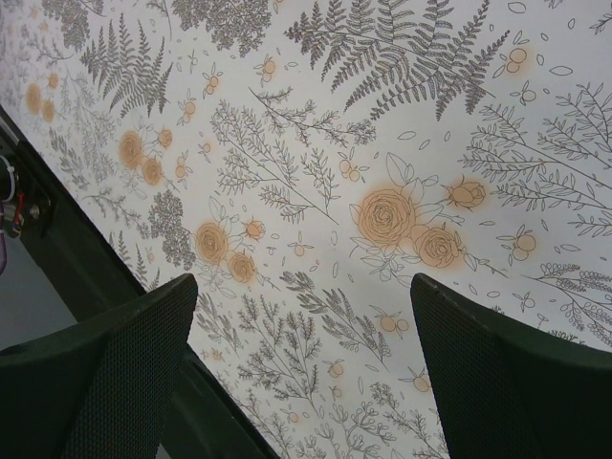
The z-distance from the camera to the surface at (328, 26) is 0.273 metres.
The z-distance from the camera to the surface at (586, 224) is 0.208 metres.
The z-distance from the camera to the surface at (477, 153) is 0.232 metres.
